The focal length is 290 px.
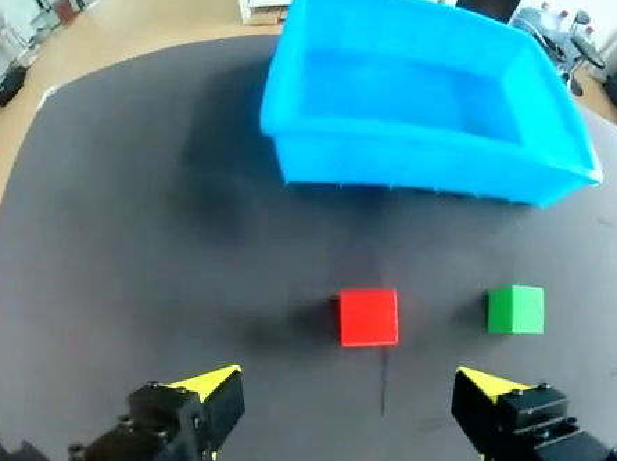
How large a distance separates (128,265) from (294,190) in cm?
13.7

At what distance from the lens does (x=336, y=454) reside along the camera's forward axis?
0.143 m

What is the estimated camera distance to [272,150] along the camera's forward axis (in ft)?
0.700

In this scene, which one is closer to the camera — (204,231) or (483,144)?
(483,144)

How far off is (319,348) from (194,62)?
299mm

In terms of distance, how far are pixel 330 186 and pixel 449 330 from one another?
0.416 ft

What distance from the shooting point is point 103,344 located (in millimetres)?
169

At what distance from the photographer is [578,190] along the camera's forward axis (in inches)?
7.77

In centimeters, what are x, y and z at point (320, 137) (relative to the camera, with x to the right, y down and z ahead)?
(0.5, -4.7, 14.1)

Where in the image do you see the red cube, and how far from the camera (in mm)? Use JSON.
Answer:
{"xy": [368, 317], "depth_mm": 144}

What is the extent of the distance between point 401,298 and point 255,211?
0.112m

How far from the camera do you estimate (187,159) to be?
0.216m

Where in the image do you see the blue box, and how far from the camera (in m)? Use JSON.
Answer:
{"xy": [334, 159], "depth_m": 0.168}

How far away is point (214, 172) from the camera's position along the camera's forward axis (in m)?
0.210

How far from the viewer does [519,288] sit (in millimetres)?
144

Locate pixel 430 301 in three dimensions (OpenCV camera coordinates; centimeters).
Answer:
(7.8, 4.5, 17.2)

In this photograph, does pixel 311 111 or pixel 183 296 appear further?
pixel 311 111

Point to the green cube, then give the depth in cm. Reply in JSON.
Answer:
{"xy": [515, 309], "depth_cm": 13.9}

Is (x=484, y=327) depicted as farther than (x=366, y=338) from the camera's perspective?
Yes

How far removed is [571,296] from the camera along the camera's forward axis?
16.6 centimetres
